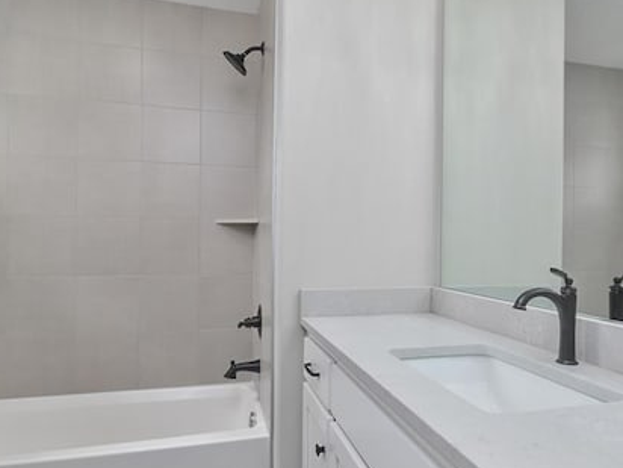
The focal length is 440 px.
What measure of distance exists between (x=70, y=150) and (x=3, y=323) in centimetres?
92

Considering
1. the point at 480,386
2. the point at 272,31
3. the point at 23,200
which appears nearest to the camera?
the point at 480,386

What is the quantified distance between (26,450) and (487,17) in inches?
106

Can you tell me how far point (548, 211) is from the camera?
1.24m

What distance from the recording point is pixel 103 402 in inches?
88.8

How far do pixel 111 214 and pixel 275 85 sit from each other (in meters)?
1.26

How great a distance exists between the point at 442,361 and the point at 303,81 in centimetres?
109

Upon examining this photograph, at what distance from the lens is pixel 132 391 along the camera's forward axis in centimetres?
234

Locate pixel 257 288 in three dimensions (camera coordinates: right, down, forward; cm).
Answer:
(-27, 29, 235)

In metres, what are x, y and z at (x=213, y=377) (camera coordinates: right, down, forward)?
(-0.54, 0.81, 2.55)

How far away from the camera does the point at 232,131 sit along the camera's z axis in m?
2.58

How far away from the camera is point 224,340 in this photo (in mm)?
2556

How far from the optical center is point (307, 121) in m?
1.64

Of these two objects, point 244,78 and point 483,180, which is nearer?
point 483,180

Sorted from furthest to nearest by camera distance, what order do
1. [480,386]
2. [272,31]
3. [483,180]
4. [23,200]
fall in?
[23,200]
[272,31]
[483,180]
[480,386]

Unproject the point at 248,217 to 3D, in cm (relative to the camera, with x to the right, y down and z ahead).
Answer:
(-35, -9, 259)

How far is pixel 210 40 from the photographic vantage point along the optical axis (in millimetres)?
2574

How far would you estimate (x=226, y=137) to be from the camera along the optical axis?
258 centimetres

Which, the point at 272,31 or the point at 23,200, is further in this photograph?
the point at 23,200

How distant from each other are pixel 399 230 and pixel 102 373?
1.77m

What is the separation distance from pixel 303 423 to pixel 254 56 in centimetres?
199

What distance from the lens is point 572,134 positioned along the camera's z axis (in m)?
1.13

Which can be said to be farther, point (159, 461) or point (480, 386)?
point (159, 461)
